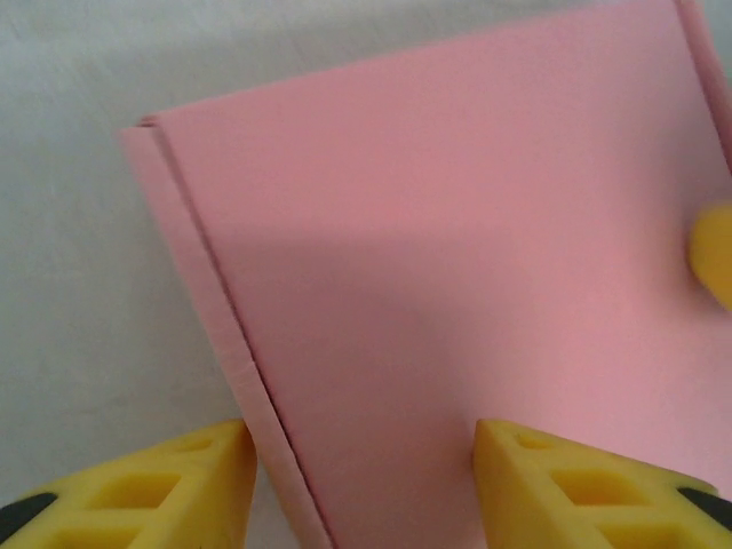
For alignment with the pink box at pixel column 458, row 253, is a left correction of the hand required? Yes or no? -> No.
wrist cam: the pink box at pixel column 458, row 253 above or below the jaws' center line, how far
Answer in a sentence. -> In the wrist view, the vertical jog that puts the tool tip in line with the pink box at pixel column 458, row 253 is 0.035 m up.
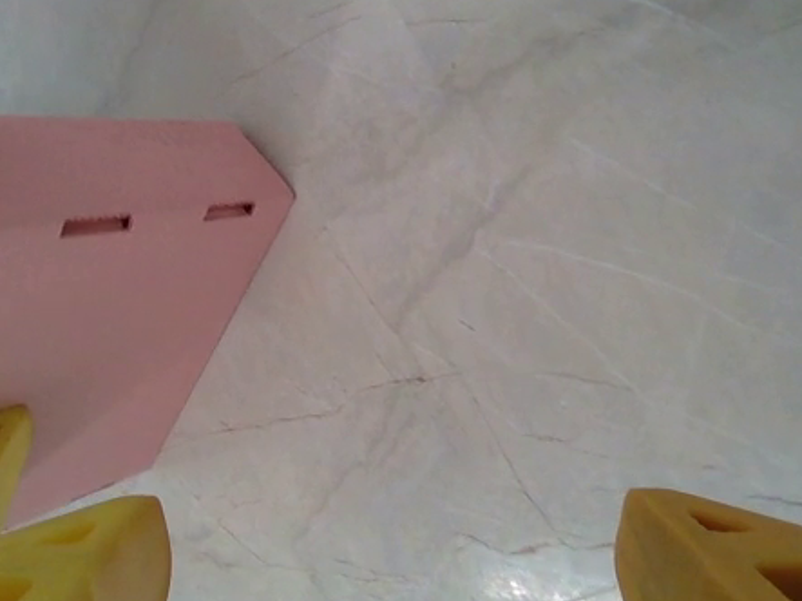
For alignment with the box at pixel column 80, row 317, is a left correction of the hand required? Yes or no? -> Yes.
